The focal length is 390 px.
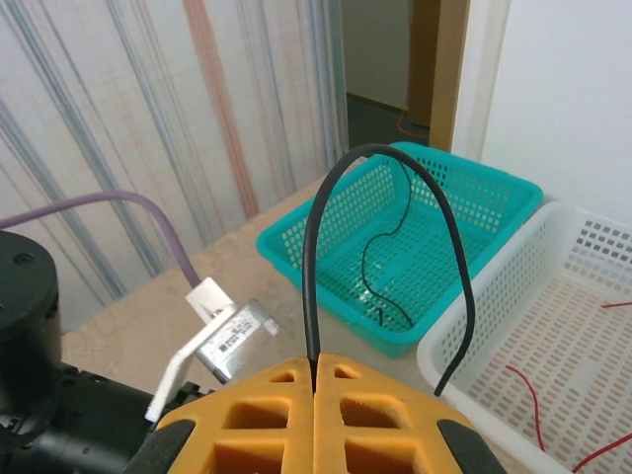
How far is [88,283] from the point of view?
2.143ft

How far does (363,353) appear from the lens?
50.7 cm

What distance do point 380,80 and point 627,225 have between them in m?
2.421

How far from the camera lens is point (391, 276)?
0.594 metres

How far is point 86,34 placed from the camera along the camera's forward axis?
50.5 cm

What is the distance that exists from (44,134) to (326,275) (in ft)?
1.448

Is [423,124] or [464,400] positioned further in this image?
[423,124]

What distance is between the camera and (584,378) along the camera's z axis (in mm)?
441

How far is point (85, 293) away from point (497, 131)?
0.765m

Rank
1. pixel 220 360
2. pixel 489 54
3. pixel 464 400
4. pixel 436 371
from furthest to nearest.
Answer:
pixel 489 54 → pixel 436 371 → pixel 464 400 → pixel 220 360

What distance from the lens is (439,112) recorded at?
74.2 centimetres

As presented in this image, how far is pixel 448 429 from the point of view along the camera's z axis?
62 mm

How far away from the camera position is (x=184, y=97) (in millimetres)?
628

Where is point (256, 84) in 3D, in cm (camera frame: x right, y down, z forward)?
(-10.4, -27.3, 70.5)

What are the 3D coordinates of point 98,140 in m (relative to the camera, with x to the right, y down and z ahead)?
(-0.318, -0.138, 0.570)

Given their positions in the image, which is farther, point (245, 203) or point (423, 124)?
point (423, 124)

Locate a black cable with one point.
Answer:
[385,152]

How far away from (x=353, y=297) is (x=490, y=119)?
0.401 m
